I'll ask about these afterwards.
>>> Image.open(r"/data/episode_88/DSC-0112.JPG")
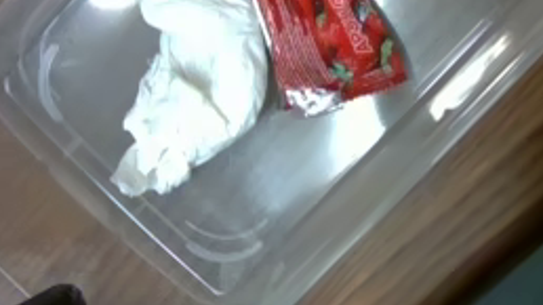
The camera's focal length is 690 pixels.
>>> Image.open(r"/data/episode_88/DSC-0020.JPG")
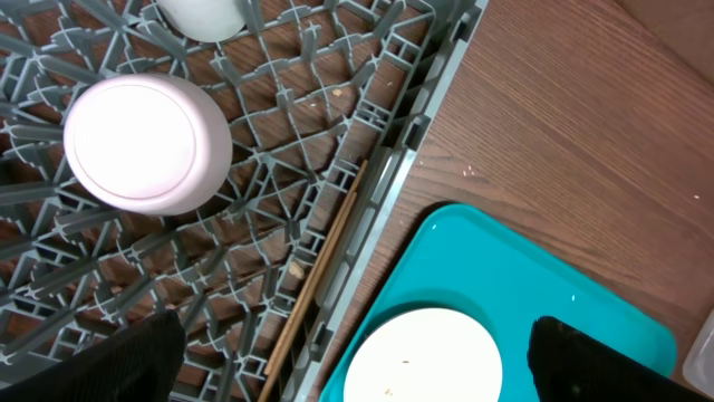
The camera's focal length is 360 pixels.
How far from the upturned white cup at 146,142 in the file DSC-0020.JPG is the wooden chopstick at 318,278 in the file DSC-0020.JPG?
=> 20.1 cm.
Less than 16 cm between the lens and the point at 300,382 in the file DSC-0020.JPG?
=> No.
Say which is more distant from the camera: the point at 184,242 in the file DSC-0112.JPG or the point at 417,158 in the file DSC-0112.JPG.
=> The point at 184,242 in the file DSC-0112.JPG.
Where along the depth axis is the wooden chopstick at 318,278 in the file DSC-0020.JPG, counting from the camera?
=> 37.5 cm.
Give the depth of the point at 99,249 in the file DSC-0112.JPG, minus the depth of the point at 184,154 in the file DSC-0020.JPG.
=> 12.5 cm.
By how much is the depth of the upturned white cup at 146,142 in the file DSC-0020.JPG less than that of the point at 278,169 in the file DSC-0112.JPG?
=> 9.7 cm.
